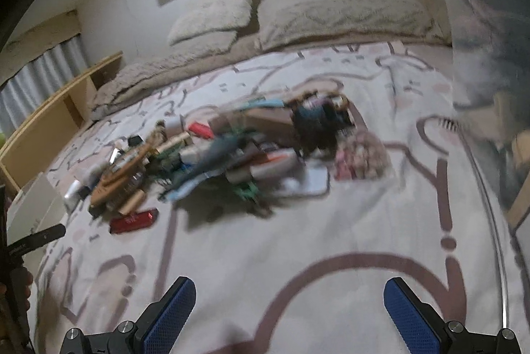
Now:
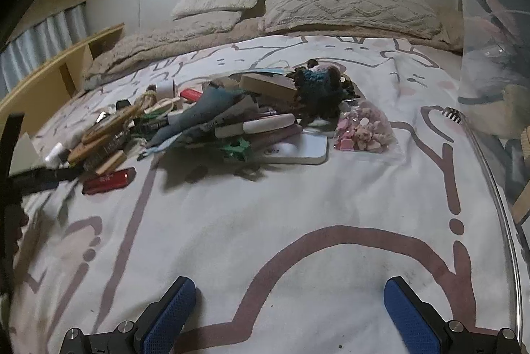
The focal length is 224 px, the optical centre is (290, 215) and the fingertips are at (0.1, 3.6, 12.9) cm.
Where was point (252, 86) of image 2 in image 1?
[255, 123]
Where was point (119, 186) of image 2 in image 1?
[144, 226]
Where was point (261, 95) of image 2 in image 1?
[265, 131]
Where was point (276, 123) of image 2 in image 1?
[280, 169]
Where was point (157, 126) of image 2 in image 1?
[173, 167]
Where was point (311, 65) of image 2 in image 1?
[306, 96]
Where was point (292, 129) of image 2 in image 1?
[295, 167]
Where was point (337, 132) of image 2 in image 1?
[335, 163]
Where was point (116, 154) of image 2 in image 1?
[137, 194]
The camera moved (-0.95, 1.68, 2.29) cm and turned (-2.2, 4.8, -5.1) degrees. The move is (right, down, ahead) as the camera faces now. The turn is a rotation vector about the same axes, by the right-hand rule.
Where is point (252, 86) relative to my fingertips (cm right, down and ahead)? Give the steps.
In image 1: (255, 123)
Lens distortion: too large to triangulate
Depth by eye ≈ 19.3 cm
Right of the camera ≈ -3.8 cm
Down from the camera ≈ -12.7 cm
From the fingertips = (right, down, depth) − fingertips = (-3.8, -12.7, 19.3) − (0.1, 3.6, 12.9) = (-3.9, -16.3, 6.4) cm
Between the fingers? no
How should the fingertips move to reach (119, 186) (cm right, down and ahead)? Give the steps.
In image 1: (144, 226)
Lens distortion: too large to triangulate
Depth by eye ≈ 17.2 cm
Right of the camera ≈ -17.1 cm
Down from the camera ≈ -2.8 cm
From the fingertips = (right, down, depth) − fingertips = (-17.1, -2.8, 17.2) − (0.1, 3.6, 12.9) = (-17.2, -6.4, 4.3) cm
Between the fingers? no
